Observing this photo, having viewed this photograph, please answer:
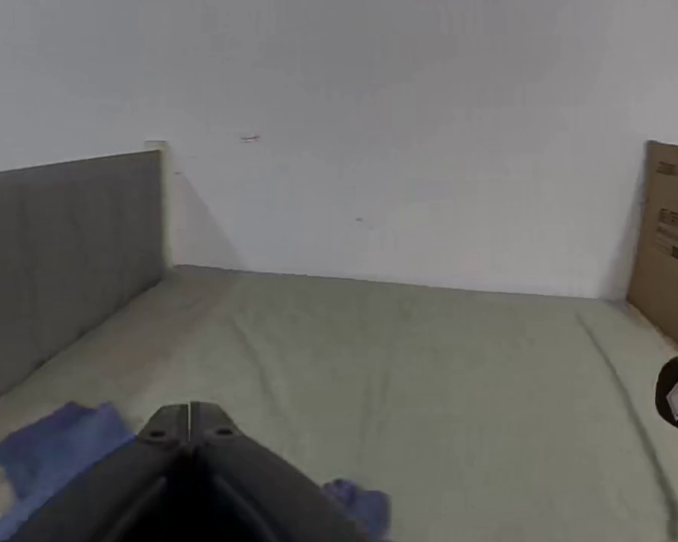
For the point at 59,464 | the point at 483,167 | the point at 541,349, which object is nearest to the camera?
the point at 59,464

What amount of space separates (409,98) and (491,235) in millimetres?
444

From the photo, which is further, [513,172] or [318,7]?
[513,172]

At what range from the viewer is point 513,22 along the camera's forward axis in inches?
41.65

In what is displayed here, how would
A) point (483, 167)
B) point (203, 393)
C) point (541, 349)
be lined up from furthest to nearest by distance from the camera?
point (483, 167) → point (541, 349) → point (203, 393)

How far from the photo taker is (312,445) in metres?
0.572

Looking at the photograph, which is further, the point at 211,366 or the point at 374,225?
the point at 374,225

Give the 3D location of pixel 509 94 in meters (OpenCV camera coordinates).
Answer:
(0.508, -0.464, 1.122)

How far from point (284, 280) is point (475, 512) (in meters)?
0.843

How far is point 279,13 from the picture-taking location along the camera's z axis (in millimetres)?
1047

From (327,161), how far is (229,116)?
0.303m

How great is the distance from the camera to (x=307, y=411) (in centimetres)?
64.2

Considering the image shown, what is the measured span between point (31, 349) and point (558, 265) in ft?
4.509

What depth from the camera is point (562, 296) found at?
1276 millimetres

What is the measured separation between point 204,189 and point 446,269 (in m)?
0.744

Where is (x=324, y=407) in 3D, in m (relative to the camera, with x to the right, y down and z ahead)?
(-0.014, 0.211, 0.663)

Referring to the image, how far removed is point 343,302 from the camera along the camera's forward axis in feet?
3.591

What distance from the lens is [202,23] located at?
1.047m

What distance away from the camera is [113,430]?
0.483 meters

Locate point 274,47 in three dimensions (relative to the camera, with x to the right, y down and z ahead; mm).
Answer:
(-146, -611, 1077)

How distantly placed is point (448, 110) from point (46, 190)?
39.85 inches

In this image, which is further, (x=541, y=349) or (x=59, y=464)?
(x=541, y=349)

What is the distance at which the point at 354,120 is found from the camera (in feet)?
3.750
